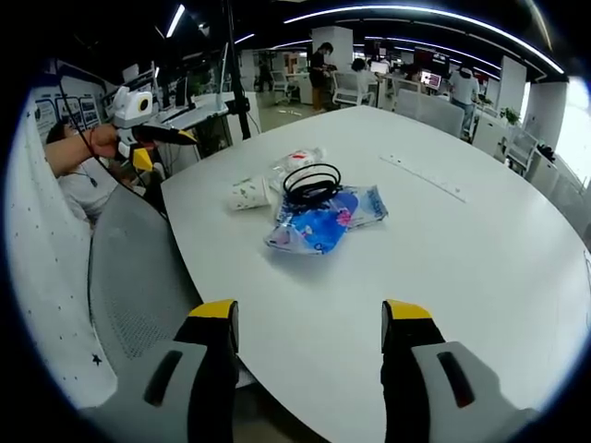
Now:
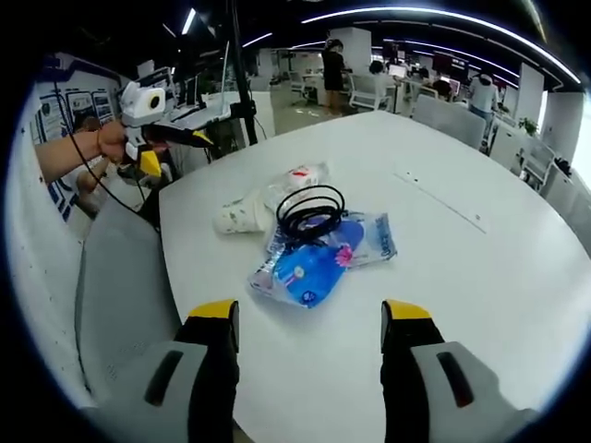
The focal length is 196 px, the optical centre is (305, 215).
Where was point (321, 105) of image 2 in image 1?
[304, 104]
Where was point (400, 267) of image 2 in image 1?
[392, 229]
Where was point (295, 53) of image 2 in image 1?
[276, 53]
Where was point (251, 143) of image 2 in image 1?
[245, 138]
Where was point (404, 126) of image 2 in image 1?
[389, 119]
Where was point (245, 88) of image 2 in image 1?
[239, 86]
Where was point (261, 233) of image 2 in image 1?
[269, 207]
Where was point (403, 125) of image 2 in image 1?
[387, 117]
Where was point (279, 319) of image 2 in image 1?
[293, 275]
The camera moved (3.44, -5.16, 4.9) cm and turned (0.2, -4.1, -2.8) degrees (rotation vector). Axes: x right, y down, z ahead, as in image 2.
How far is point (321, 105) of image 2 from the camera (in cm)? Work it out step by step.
In image 1: (304, 104)
Lens distortion: too large to triangulate
Estimated depth: about 399.6 cm
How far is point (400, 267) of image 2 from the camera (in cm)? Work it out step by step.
In image 1: (392, 229)
Lens distortion: too large to triangulate
Estimated depth: about 28.2 cm
